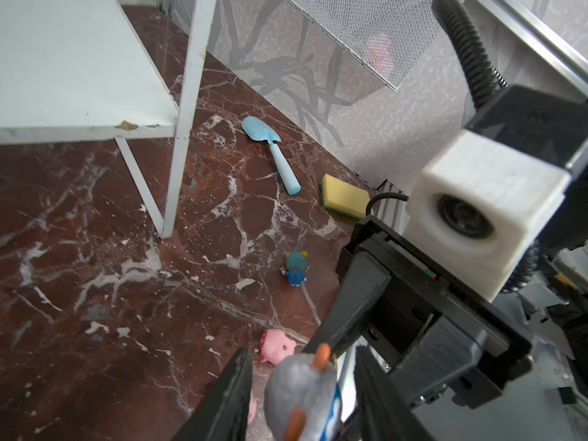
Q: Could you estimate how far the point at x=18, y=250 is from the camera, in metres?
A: approx. 0.248 metres
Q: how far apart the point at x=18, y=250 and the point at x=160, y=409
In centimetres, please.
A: approx. 19.7 centimetres
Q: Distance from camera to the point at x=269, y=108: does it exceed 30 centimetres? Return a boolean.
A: true
